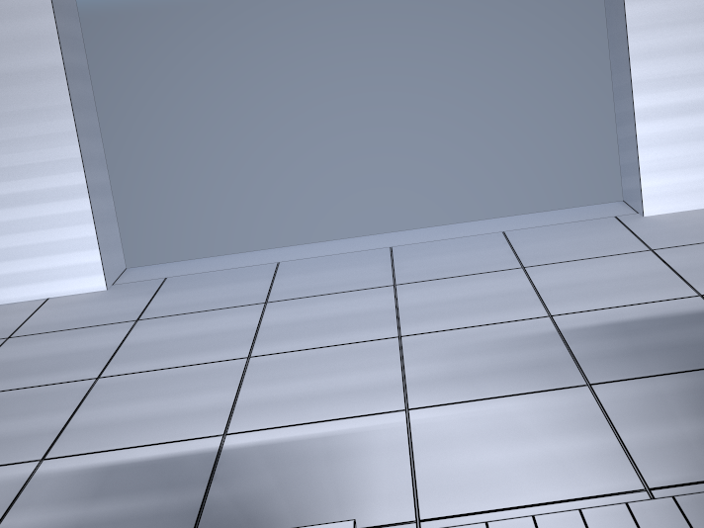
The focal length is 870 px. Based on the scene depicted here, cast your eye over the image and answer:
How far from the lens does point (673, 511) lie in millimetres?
2258

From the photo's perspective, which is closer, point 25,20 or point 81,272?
point 25,20

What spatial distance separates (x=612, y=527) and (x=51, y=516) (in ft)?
5.16

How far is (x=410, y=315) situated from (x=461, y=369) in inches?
22.9

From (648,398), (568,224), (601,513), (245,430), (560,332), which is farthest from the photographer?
(568,224)

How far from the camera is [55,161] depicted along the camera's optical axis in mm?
4489

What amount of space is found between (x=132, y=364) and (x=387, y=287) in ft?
3.84

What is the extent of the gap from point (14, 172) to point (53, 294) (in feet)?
2.20

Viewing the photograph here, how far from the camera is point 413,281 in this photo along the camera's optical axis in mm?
4126

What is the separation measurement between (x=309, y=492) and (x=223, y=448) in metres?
0.43

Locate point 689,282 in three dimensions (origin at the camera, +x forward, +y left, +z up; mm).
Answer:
(3617, -1399, -76)

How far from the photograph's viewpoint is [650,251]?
403cm

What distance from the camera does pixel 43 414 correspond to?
337 centimetres

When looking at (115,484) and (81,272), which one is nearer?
(115,484)

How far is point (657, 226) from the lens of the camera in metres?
4.35

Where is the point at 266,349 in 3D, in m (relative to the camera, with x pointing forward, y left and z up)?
(3.62, 0.34, -0.34)

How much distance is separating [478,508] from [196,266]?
2.82m

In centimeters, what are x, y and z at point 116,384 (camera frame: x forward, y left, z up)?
(353, 91, -45)

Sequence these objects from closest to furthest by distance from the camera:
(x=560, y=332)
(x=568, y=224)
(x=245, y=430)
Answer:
(x=245, y=430), (x=560, y=332), (x=568, y=224)

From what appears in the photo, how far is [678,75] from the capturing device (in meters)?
4.30

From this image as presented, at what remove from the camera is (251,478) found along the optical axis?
8.95 ft

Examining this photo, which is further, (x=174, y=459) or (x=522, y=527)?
(x=174, y=459)

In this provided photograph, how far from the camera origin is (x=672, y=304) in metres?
3.44
